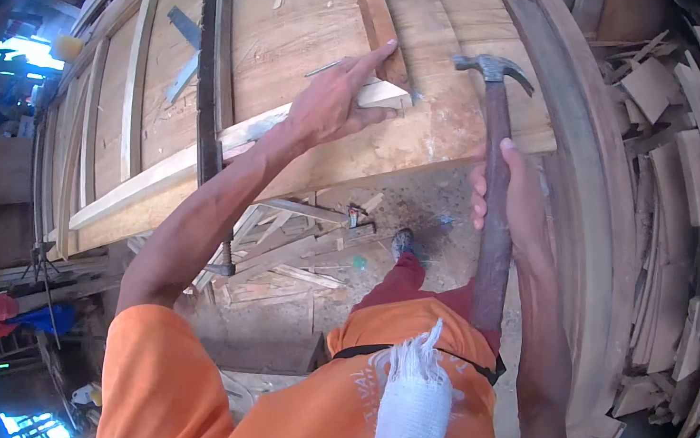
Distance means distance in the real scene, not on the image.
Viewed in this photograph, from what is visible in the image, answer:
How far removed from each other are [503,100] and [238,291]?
5.992 feet

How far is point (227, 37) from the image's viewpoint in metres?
0.46

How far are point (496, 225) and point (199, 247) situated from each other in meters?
0.32

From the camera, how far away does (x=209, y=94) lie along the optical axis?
0.41m

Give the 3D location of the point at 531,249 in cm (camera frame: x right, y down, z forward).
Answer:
(19.6, 3.1, 26.9)

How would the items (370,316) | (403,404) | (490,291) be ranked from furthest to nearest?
(370,316) > (490,291) > (403,404)

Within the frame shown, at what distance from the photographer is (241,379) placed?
4.075 ft

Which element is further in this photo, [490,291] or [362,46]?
[362,46]

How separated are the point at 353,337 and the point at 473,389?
218 mm

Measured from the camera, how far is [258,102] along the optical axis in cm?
44.8

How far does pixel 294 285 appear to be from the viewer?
1654 mm

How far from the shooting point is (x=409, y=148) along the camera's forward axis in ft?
1.27

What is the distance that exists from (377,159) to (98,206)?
2.330ft

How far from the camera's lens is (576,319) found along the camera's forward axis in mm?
981

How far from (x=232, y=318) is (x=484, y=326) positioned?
1856 mm

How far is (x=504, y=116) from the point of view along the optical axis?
0.968ft

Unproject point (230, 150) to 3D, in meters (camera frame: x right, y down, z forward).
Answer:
(-0.183, -0.108, 0.419)

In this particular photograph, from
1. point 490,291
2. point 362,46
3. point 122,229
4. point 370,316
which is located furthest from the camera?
point 122,229

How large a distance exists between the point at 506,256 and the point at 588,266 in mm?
1061

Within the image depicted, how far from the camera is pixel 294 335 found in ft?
5.35

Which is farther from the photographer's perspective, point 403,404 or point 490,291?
point 490,291

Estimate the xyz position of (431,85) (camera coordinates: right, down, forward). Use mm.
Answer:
(118, -190, 377)
